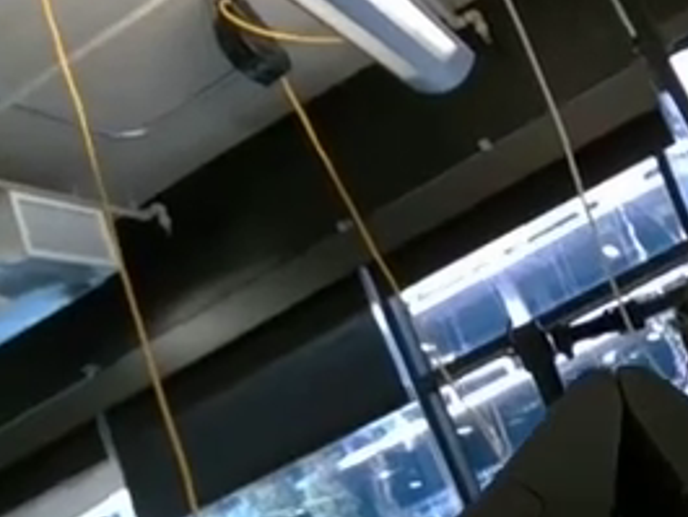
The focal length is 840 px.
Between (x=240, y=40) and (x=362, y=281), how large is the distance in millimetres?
1102

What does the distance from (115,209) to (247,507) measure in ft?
4.707

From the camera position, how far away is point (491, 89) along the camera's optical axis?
327.6 cm

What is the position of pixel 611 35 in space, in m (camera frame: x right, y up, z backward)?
(1.016, 0.857, -3.078)

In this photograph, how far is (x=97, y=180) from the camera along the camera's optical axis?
3780mm

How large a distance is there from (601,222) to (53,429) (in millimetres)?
2608

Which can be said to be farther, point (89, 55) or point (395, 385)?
point (395, 385)

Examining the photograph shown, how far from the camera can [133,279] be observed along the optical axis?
3.996 m

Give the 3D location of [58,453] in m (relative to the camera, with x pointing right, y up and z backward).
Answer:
(-1.255, -0.885, -4.185)

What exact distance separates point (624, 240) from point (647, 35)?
2.585 feet

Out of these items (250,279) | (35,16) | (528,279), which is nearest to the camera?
(35,16)

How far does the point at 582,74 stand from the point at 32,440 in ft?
9.600

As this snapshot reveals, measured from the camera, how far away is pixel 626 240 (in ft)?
10.309

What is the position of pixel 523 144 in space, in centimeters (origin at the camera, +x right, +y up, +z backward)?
(69.7, 44.5, -321.1)

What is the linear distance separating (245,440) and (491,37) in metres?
2.019

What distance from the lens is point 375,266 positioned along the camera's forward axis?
357.6 cm

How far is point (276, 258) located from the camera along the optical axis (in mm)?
3672

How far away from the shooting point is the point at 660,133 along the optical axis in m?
3.086

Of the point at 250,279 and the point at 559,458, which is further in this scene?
the point at 250,279

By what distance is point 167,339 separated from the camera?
12.749ft

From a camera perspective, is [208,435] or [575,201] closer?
[575,201]

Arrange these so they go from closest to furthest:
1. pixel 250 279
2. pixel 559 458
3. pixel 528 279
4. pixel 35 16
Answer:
pixel 559 458 → pixel 35 16 → pixel 528 279 → pixel 250 279

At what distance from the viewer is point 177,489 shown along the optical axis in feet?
12.923
